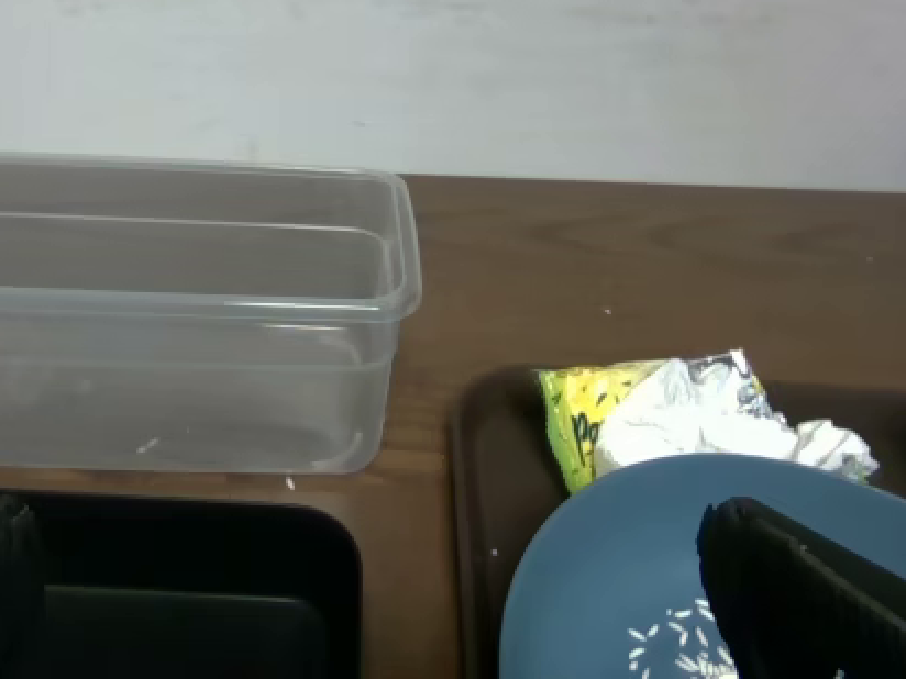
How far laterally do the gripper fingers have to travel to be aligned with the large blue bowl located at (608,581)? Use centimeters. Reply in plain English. Compared with the fingertips, the large blue bowl located at (608,581) sits off to the side by 8.7 cm to the right.
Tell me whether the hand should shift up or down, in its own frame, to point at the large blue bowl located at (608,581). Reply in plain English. In the gripper's own frame, pointing straight at the large blue bowl located at (608,581) requires the gripper to move down.
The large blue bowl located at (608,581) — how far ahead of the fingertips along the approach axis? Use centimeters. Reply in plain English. In the pointing direction, the distance still to close between the jaws and the large blue bowl located at (608,581) is 11.3 cm.
